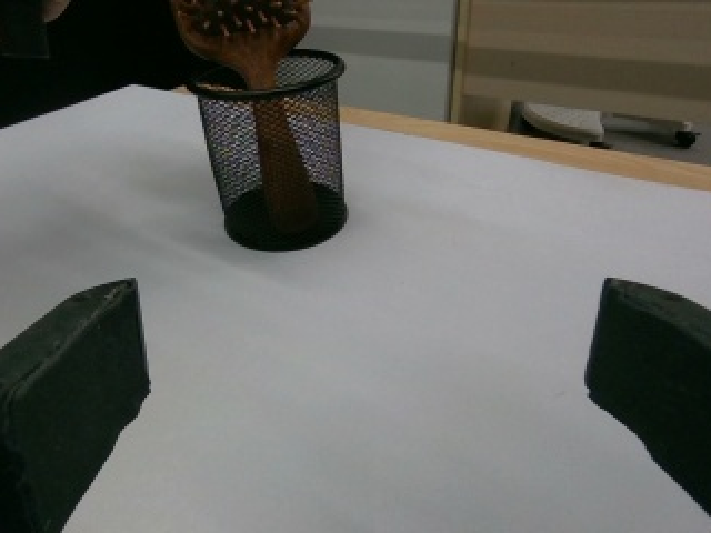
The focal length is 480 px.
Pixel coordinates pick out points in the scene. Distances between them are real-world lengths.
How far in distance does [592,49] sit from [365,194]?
116.9 cm

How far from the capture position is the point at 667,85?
120.3cm

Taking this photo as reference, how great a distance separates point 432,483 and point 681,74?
4.423 feet

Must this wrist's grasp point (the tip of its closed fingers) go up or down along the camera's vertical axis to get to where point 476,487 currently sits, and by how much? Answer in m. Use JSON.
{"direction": "down", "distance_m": 0.072}

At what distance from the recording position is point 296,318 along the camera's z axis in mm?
247

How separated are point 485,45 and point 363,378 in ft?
4.52

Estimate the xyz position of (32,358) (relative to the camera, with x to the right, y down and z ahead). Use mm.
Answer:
(-42, 12, 59)

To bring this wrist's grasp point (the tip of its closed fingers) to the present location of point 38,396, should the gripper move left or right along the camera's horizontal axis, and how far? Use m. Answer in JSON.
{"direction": "left", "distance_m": 0.040}

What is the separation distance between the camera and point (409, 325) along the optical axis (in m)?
0.24

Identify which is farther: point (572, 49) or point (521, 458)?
point (572, 49)

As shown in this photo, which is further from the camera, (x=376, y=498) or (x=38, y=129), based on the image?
(x=38, y=129)

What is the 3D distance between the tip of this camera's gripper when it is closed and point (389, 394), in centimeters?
10.7

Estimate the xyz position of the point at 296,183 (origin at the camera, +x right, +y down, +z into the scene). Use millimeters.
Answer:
(-34, -48, 279)

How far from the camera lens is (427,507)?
168 millimetres

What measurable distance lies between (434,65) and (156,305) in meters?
1.37

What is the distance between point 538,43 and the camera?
1295 mm

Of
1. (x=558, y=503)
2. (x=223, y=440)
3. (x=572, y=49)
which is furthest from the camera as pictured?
(x=572, y=49)

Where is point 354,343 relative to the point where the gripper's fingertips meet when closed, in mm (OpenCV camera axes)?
(-2, 30, 120)

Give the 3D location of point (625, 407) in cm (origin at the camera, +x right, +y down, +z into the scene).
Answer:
(5.0, 2.6, 9.2)

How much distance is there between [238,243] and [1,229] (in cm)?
18.1

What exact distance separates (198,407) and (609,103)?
1.40 metres

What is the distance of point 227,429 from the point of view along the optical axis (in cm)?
19.4

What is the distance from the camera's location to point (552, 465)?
181 millimetres

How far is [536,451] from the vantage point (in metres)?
0.18

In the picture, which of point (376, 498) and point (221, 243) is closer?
point (376, 498)

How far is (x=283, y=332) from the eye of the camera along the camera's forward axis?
9.42 inches

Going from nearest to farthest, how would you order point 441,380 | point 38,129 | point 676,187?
point 441,380 < point 676,187 < point 38,129
